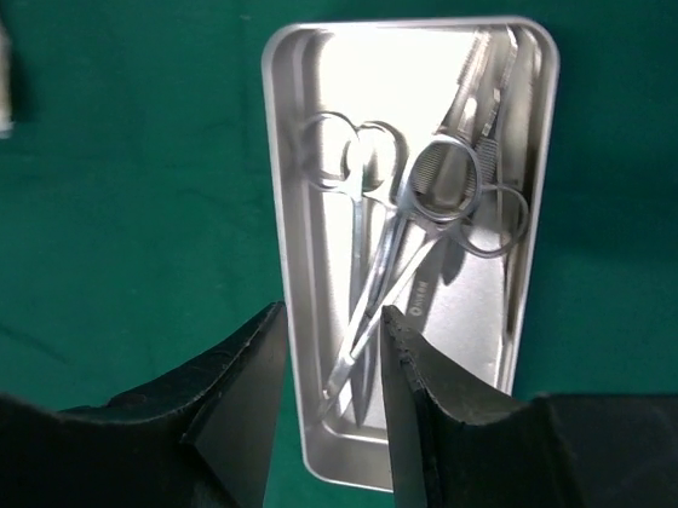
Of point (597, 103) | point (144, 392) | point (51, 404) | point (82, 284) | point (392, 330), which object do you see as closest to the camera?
point (144, 392)

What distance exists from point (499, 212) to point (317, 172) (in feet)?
0.240

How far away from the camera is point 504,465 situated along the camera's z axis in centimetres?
4.0

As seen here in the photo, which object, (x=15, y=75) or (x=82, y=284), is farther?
(x=82, y=284)

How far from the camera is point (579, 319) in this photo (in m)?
0.191

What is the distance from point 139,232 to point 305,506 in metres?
0.189

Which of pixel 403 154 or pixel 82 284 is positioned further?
pixel 82 284

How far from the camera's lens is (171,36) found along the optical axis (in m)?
0.185

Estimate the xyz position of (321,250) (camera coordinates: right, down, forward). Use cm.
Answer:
(-0.8, -0.1, 20.9)

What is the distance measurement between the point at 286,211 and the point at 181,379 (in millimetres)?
112

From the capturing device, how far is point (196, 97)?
0.632 ft

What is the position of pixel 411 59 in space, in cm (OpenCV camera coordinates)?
(2.5, -6.8, 16.7)

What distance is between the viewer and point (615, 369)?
19.6cm

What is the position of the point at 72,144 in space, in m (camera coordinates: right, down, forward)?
(-0.121, -0.050, 0.217)

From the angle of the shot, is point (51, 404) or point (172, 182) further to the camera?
point (51, 404)

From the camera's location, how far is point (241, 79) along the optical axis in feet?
0.606

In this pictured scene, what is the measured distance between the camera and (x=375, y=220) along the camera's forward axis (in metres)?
0.196

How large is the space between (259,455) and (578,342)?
14.6 centimetres

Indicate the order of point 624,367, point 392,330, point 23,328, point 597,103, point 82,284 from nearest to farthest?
point 392,330 → point 597,103 → point 624,367 → point 82,284 → point 23,328

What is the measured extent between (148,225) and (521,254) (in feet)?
0.547

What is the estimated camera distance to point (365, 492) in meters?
0.268

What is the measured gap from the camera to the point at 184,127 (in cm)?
19.9

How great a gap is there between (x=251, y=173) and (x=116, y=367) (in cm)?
15.3
